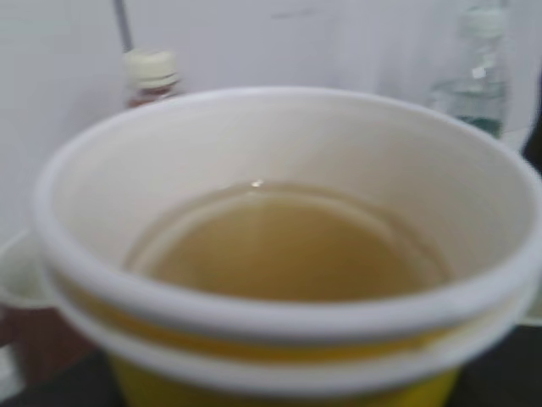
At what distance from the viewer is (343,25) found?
16.71 inches

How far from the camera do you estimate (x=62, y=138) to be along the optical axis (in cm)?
33.2

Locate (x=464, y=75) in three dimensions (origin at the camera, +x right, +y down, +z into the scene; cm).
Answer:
(16.0, -9.4, 34.8)

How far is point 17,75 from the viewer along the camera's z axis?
0.301m

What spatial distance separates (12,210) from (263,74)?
0.247m

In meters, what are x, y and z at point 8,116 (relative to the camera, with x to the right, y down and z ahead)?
(-0.193, -0.054, 0.309)

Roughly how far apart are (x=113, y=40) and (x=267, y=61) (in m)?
0.140

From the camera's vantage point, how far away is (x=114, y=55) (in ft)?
1.076

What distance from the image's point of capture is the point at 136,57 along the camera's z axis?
0.271 meters

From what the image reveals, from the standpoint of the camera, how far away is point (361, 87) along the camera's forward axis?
0.472 meters

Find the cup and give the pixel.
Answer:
(288, 254)

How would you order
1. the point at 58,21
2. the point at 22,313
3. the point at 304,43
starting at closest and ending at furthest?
the point at 22,313 → the point at 58,21 → the point at 304,43

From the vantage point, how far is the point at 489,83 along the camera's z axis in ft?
1.111

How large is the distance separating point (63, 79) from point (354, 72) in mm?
289

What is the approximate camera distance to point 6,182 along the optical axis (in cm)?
32.7

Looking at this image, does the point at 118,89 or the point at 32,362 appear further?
the point at 118,89

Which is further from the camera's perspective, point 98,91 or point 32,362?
point 98,91

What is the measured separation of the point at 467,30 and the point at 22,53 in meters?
0.345
